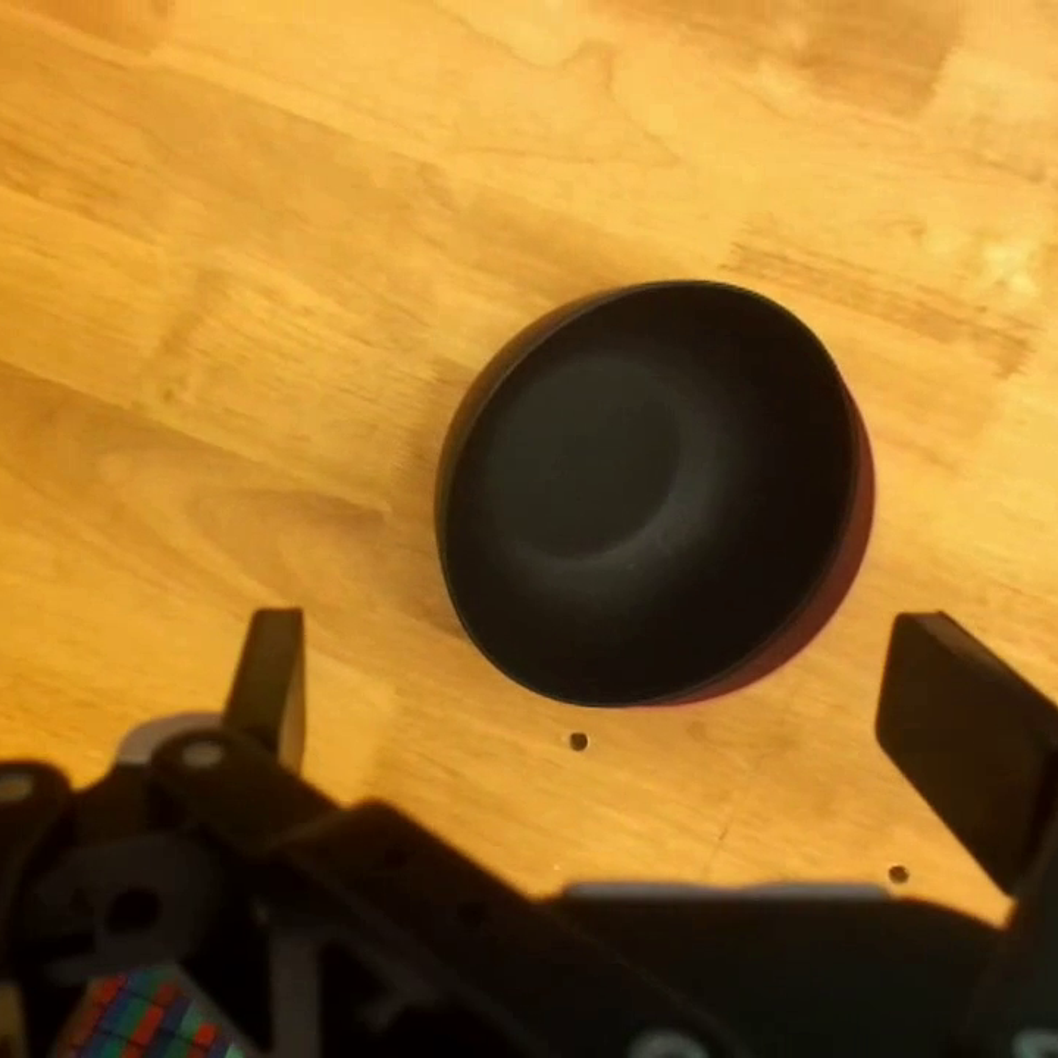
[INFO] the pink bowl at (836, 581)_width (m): 0.174
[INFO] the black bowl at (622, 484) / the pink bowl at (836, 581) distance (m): 0.099
